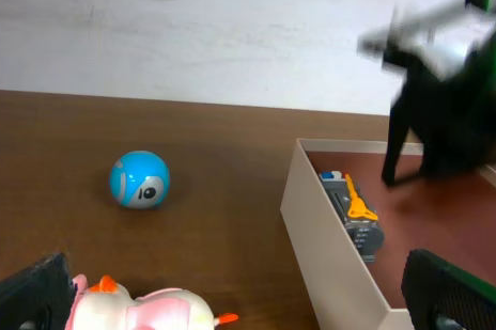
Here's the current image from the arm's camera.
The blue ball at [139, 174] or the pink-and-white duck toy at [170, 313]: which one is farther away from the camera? the blue ball
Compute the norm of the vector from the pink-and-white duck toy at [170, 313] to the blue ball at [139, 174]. 0.153 metres
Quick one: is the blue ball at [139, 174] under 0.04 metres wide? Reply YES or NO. NO
